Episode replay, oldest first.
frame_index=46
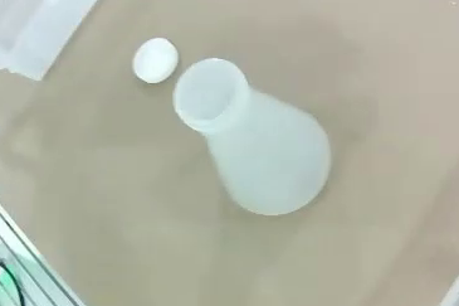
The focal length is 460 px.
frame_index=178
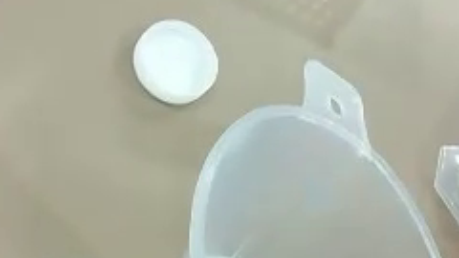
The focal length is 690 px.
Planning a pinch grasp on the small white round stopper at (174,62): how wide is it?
Roughly 2.1 inches.
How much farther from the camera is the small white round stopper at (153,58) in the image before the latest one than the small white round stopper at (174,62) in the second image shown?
3.2 inches.
